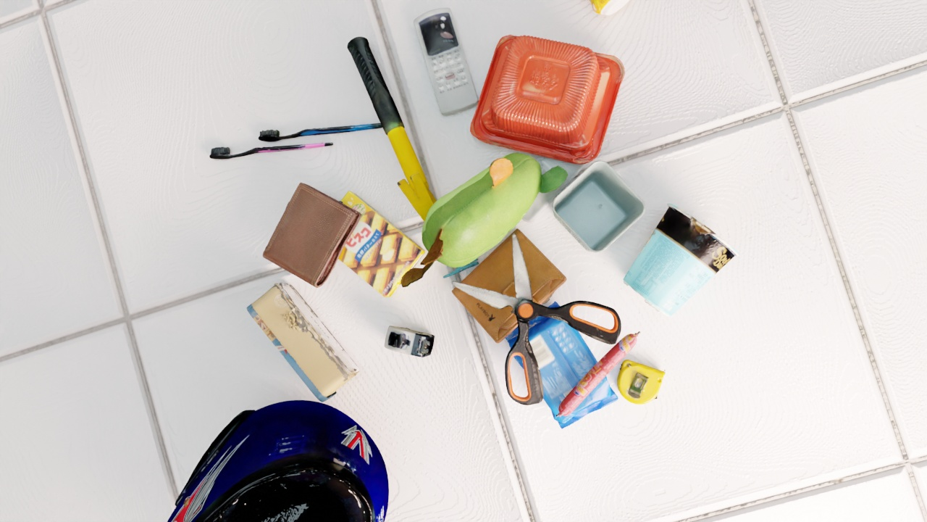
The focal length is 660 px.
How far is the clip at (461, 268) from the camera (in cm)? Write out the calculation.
Edges: (443, 276), (478, 261)
Real size ≈ 5.5 cm
Size in pixels = sqrt((478 - 443)^2 + (276 - 261)^2) = 38 px
Distance = focal length * real size / size in pixels = 660 * 5.5 / 38 = 95.5 cm
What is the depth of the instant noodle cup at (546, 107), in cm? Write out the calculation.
Edges: (485, 79), (611, 117)
Real size ≈ 17.7 cm
Size in pixels = sqrt((611 - 485)^2 + (117 - 79)^2) = 132 px
Distance = focal length * real size / size in pixels = 660 * 17.7 / 132 = 88.5 cm
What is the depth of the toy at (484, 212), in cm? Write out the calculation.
Edges: (401, 284), (561, 166)
Real size ≈ 25.3 cm
Size in pixels = sqrt((561 - 401)^2 + (284 - 166)^2) = 199 px
Distance = focal length * real size / size in pixels = 660 * 25.3 / 199 = 83.9 cm
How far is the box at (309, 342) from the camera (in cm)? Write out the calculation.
Edges: (265, 292), (341, 387)
Real size ≈ 17.0 cm
Size in pixels = sqrt((341 - 265)^2 + (387 - 292)^2) = 122 px
Distance = focal length * real size / size in pixels = 660 * 17.0 / 122 = 92.0 cm
